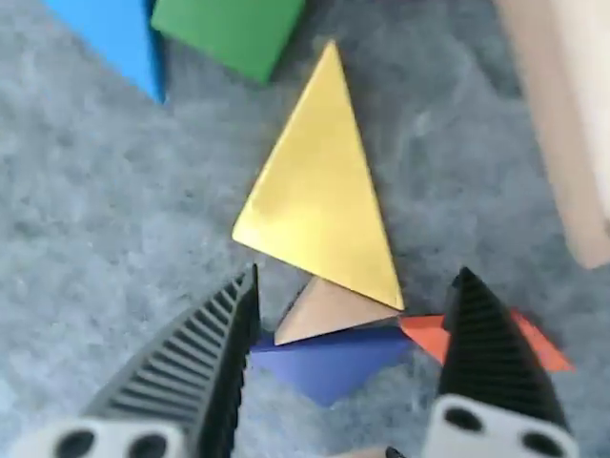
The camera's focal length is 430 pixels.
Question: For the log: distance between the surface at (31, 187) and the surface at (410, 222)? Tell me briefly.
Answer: About 0.124 m apart.

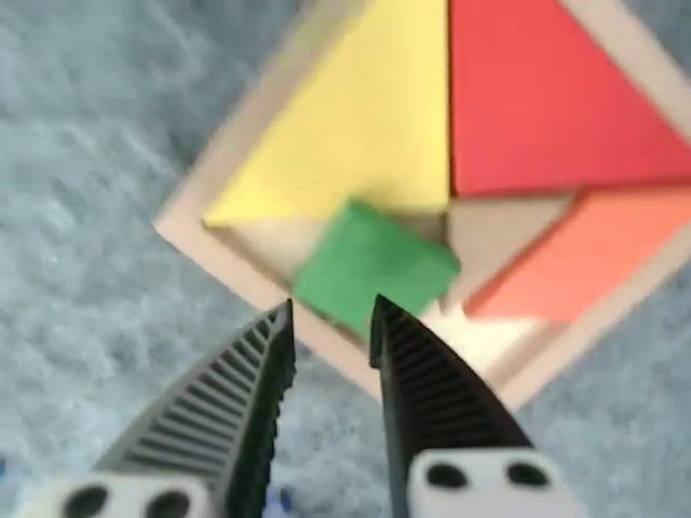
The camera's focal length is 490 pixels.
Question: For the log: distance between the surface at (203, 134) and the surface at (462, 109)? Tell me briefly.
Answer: About 0.066 m apart.

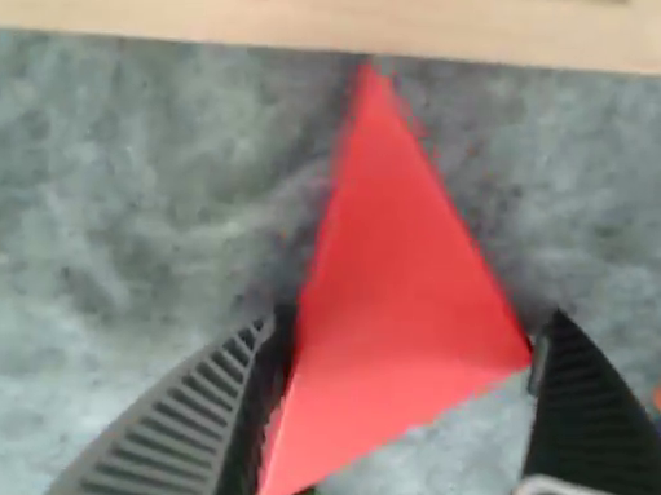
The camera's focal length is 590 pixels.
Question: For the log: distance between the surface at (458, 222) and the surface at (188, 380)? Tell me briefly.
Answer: About 0.055 m apart.

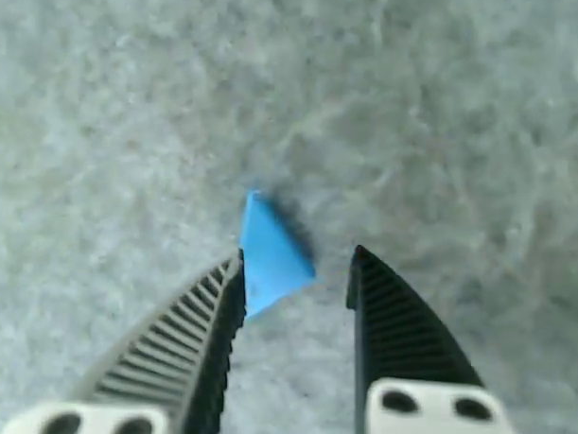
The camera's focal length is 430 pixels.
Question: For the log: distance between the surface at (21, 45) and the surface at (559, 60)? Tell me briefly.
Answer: About 0.153 m apart.

